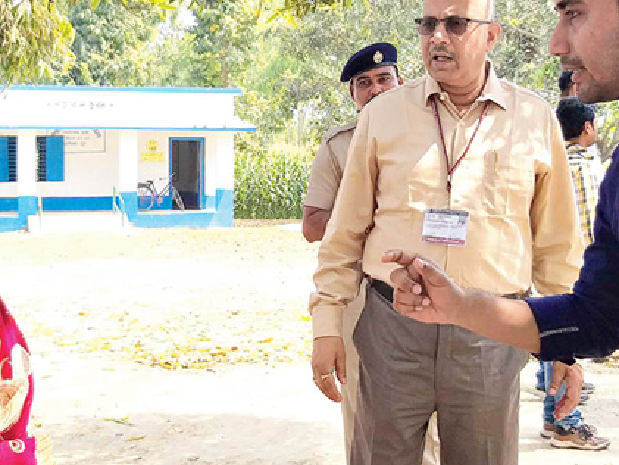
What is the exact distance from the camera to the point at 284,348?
359 inches

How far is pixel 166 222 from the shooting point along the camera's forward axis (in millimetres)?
27304

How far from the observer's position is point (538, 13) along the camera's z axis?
22589 mm

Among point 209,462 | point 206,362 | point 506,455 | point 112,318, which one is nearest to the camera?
point 506,455

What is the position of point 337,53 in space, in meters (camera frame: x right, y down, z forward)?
(0.93, -5.90, 30.17)

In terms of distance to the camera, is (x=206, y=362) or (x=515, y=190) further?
(x=206, y=362)

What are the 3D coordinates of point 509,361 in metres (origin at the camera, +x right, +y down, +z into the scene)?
(0.70, 0.45, 3.21)

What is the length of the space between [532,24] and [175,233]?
10736 mm

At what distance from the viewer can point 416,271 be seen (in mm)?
2171

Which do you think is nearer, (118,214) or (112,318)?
(112,318)

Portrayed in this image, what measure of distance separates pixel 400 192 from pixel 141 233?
71.9 ft

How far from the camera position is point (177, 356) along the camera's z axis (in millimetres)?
8659

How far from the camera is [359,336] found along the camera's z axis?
11.1ft

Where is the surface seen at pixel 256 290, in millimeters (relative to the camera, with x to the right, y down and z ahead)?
(-772, 848, 13514)

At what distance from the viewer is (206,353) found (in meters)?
8.89

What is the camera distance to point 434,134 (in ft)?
10.9

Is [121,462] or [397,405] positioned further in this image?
[121,462]

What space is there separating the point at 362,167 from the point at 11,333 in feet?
5.57

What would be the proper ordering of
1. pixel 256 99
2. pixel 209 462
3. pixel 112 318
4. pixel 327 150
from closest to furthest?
pixel 327 150 → pixel 209 462 → pixel 112 318 → pixel 256 99

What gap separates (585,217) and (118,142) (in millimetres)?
22368

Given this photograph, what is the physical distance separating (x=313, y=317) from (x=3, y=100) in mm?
23907

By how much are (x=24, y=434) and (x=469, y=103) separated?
205 centimetres

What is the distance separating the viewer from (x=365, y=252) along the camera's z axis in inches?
135
